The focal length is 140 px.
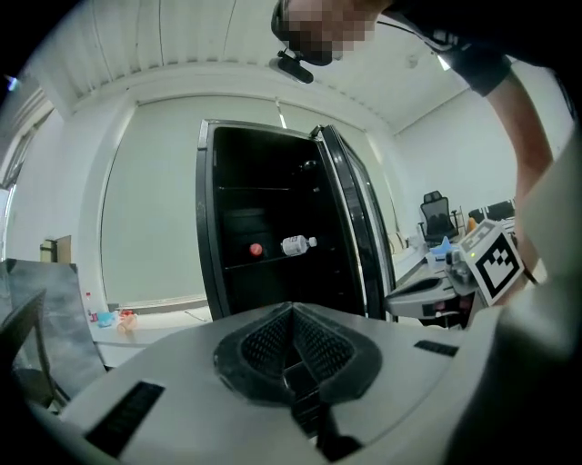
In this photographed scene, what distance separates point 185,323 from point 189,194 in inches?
33.87

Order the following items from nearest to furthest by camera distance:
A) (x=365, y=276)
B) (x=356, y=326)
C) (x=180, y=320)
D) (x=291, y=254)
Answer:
(x=356, y=326)
(x=365, y=276)
(x=291, y=254)
(x=180, y=320)

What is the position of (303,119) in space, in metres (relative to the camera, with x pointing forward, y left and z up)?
(1.465, -0.163, 1.485)

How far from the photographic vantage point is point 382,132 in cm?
204.5

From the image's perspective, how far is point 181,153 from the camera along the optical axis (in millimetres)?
867

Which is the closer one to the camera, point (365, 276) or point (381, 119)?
point (365, 276)

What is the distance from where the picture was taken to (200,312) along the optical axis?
0.720 metres

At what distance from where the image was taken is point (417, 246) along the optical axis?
1.593 metres

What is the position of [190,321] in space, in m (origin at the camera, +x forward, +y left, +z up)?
(0.588, 0.560, -0.494)

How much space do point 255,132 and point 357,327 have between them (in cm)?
44.5

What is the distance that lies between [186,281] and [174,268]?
128 mm

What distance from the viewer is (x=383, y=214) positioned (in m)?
1.734

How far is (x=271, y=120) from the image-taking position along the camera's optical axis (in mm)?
1268

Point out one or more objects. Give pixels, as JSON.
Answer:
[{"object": "black fridge", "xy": [263, 209]}, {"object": "clear bottle", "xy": [297, 244]}]

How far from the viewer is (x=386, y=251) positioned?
0.565m

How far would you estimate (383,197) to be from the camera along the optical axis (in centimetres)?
182.0

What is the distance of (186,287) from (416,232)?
291.8 cm

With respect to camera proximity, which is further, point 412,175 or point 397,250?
point 412,175
